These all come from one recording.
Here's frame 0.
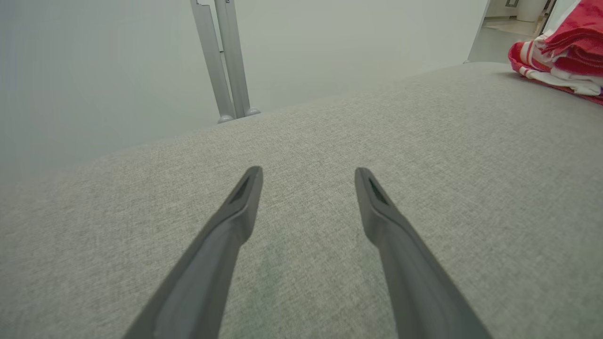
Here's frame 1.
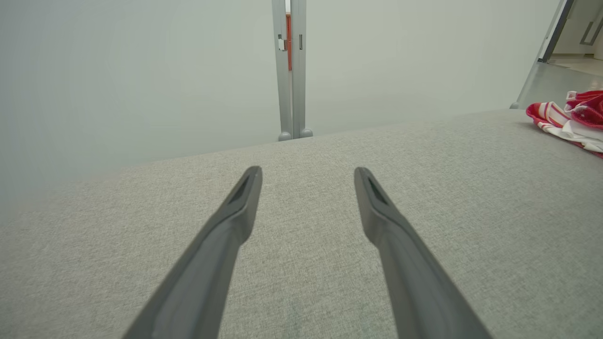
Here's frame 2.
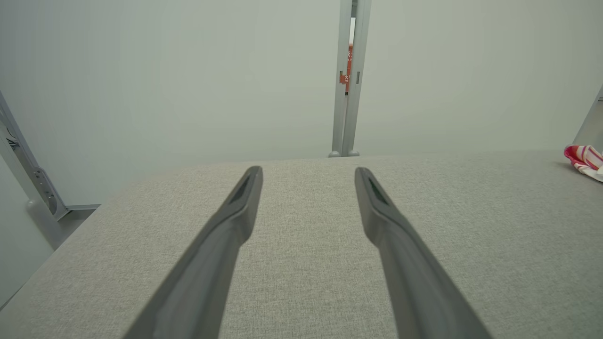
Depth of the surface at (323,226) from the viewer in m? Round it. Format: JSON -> {"estimate_m": 0.29}
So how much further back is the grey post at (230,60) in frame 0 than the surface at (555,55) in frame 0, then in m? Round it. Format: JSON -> {"estimate_m": 0.19}
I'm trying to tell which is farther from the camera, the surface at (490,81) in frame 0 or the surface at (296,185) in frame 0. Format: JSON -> {"estimate": "surface at (490,81) in frame 0"}
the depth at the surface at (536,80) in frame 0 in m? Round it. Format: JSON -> {"estimate_m": 0.34}
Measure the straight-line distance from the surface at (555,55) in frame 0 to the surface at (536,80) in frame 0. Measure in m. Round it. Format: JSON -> {"estimate_m": 0.04}
